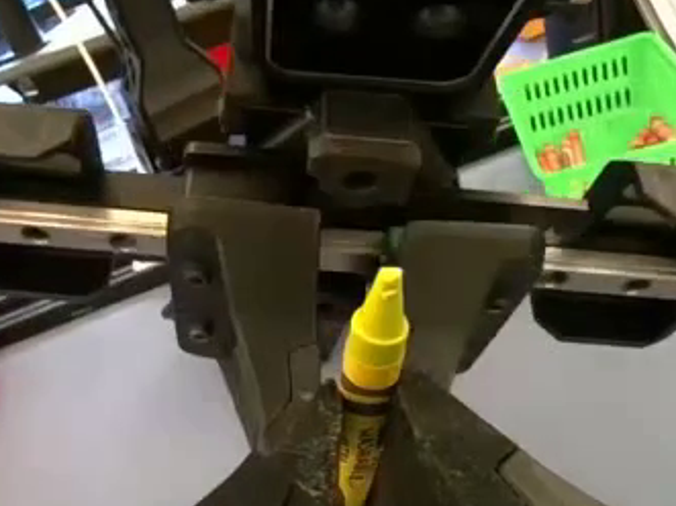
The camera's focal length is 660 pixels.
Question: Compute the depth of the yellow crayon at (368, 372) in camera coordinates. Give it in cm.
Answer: 9.0 cm.

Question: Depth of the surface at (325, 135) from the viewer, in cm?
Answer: 13.4 cm.

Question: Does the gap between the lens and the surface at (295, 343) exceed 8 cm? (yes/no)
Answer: Yes.

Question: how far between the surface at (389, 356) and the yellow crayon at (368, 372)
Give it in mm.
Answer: 4 mm.

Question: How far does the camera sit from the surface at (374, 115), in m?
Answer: 0.139 m.

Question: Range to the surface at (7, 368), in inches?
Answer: 20.2 in.

